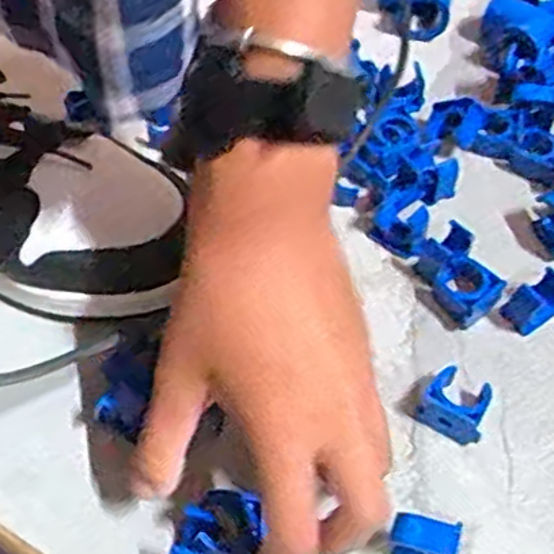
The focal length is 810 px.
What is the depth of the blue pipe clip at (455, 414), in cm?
36.1
